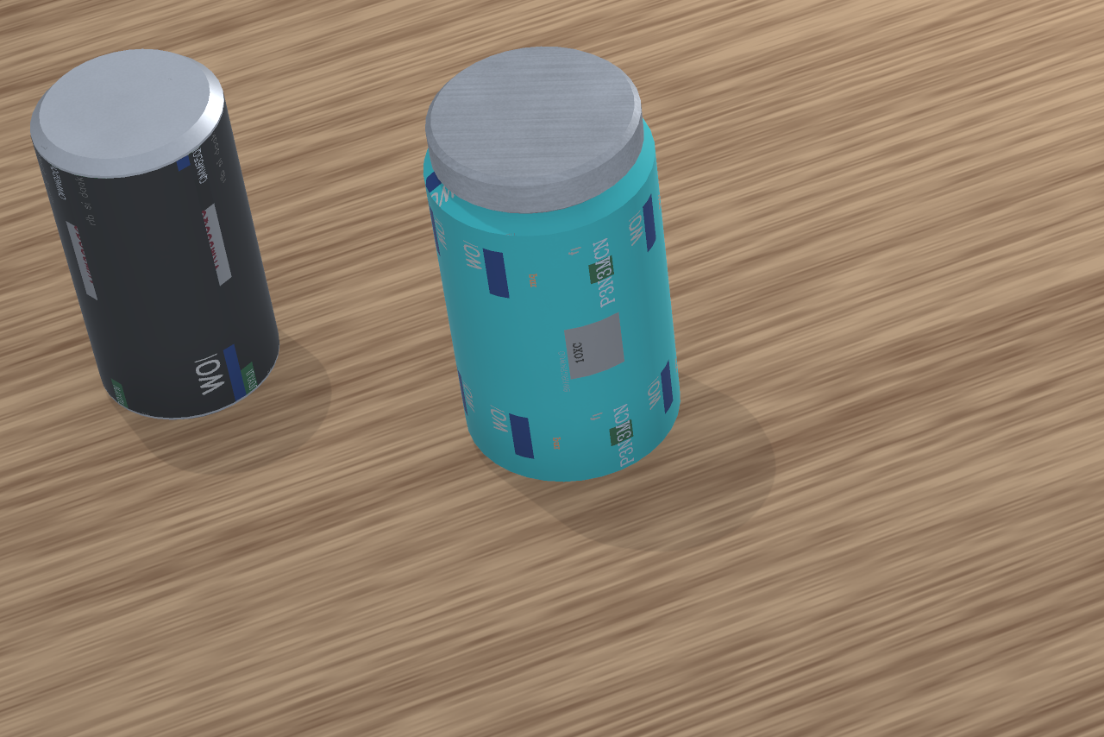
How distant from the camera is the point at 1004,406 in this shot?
3.395 feet

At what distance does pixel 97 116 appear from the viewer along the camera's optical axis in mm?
1004

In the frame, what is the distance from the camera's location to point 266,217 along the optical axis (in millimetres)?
1147

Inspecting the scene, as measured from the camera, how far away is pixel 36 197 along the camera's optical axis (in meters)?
1.170

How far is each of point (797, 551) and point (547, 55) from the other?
7.23 inches

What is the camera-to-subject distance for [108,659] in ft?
3.259

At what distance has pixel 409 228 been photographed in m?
1.134

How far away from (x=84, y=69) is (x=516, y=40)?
0.238 meters

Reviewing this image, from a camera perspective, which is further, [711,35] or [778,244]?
[711,35]

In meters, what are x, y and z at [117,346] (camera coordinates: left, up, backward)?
(0.152, 0.008, -1.048)

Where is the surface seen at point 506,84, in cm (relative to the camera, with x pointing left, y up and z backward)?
(1.5, 9.2, -96.8)

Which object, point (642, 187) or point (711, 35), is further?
point (711, 35)

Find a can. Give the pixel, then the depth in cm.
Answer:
(157, 232), 100.6 cm

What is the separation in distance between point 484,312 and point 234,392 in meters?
0.130

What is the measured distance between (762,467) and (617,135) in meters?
0.144

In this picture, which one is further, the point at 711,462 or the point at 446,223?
the point at 711,462

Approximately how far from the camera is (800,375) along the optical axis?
105.6 cm

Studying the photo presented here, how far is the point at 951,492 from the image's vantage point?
100.8 centimetres
